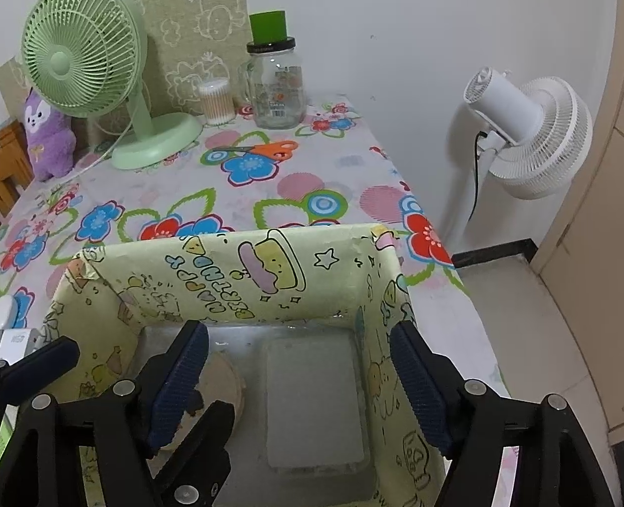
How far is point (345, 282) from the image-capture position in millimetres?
181

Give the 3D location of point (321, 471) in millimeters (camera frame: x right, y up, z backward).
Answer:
(6, -113, -131)

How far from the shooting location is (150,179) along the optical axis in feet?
1.261

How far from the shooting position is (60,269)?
0.278 m

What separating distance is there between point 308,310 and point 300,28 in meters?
0.512

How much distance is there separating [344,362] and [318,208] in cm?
18.4

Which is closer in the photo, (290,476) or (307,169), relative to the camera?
(290,476)

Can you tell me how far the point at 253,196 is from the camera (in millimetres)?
337

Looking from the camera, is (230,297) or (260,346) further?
(260,346)

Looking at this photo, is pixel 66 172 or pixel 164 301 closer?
pixel 164 301

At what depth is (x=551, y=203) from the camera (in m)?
0.932

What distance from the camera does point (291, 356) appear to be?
6.76 inches

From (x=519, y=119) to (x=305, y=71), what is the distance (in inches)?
16.68

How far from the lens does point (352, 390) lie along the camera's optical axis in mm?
159

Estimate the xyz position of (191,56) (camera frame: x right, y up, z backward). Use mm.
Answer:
(-219, 362, -450)

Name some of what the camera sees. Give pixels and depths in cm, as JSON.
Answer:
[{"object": "yellow cartoon-print box", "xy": [251, 268], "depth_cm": 16.9}, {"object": "frosted plastic rectangular container", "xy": [313, 408], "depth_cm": 15.1}]

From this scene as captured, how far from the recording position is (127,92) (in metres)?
0.314

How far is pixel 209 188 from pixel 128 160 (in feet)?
0.622
